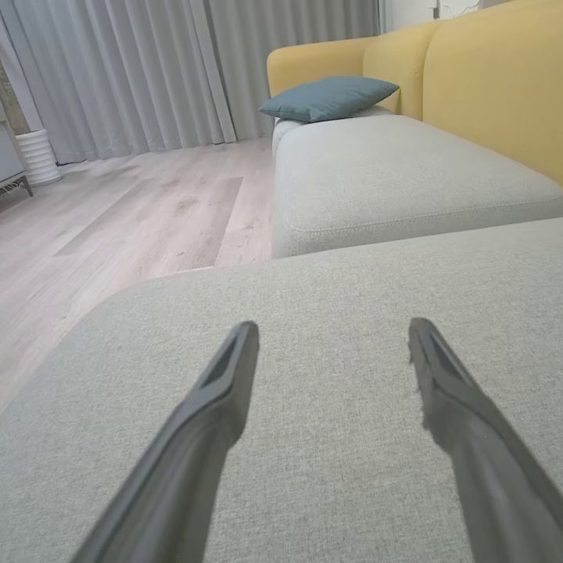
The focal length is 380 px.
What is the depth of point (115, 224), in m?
1.821
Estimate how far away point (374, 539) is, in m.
0.195
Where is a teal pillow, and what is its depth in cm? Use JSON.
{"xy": [322, 100], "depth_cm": 158.1}
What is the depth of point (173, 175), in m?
2.600
